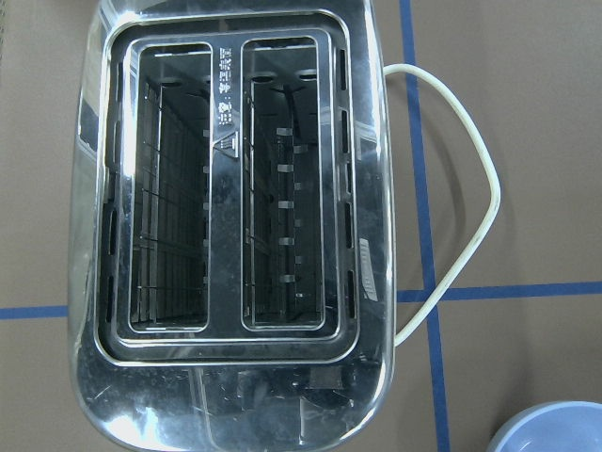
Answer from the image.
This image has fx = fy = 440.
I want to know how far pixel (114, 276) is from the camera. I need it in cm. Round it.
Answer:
21
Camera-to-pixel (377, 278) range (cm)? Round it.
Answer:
20
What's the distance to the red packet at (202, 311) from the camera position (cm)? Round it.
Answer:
not in frame
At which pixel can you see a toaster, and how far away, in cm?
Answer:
(235, 226), 20 cm
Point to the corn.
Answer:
no corn visible
